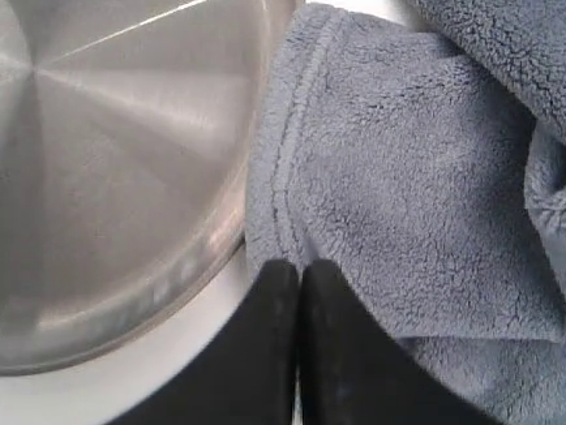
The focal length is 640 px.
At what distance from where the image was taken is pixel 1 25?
0.967ft

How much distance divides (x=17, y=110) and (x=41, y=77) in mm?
18

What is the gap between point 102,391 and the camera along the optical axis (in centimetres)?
27.4

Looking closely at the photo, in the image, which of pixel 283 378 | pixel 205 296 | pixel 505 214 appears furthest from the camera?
pixel 205 296

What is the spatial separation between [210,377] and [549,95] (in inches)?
5.66

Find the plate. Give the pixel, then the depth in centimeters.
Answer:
[59, 108], 28.5 centimeters

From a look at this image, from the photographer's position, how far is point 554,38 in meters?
0.192

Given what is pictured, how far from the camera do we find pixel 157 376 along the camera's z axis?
10.59 inches

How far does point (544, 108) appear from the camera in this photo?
0.600ft

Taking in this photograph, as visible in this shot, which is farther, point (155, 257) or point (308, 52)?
point (155, 257)

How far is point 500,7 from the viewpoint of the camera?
207 mm

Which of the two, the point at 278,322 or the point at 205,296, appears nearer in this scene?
the point at 278,322

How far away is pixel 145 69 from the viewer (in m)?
0.277

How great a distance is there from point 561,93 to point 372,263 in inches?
3.20

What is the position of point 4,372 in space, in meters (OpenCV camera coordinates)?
(-0.115, 0.065, 0.275)

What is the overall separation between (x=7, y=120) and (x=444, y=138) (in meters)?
0.194

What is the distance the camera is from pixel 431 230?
0.221 metres

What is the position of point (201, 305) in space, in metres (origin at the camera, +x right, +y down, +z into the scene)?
(-0.033, 0.038, 0.266)
